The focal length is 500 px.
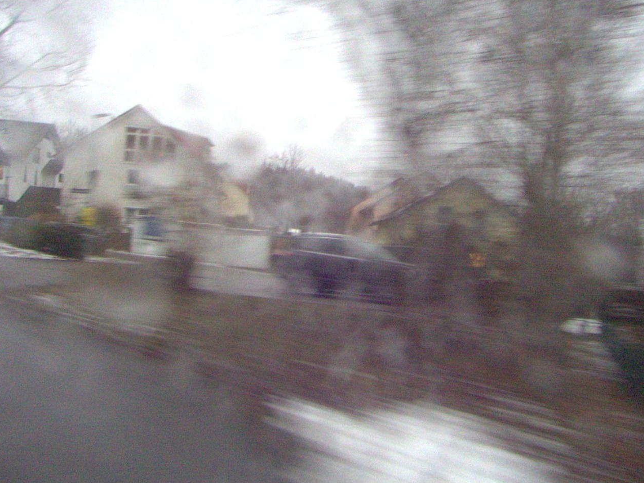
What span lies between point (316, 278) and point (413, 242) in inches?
299

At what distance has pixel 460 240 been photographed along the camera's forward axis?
8447mm

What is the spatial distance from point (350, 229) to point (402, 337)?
56543 millimetres

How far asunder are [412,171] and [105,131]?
3773 cm

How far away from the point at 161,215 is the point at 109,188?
102 feet

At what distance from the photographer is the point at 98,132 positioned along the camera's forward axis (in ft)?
125

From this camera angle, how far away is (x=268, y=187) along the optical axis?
429 inches

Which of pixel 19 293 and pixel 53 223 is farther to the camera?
pixel 53 223

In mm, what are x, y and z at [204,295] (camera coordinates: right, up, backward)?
(-2281, -1003, -9664)

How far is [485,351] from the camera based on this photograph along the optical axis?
855 cm

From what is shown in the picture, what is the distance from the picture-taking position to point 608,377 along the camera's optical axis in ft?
39.1

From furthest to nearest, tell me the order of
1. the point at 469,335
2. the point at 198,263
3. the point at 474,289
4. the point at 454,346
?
the point at 198,263
the point at 469,335
the point at 474,289
the point at 454,346

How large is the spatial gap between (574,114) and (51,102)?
2724cm

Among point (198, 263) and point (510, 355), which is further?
point (198, 263)

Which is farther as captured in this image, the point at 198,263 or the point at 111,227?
the point at 111,227

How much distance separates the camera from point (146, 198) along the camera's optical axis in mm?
10768

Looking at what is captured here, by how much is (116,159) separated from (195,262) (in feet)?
106

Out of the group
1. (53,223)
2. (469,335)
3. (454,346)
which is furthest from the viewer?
(53,223)

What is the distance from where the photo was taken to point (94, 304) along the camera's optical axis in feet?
25.2

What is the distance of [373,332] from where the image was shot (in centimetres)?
715

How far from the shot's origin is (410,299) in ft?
19.7

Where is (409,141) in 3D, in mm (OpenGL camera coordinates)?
(1059, 1166, -6144)

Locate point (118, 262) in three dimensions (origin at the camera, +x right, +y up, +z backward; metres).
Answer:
(-7.71, -0.79, -18.73)
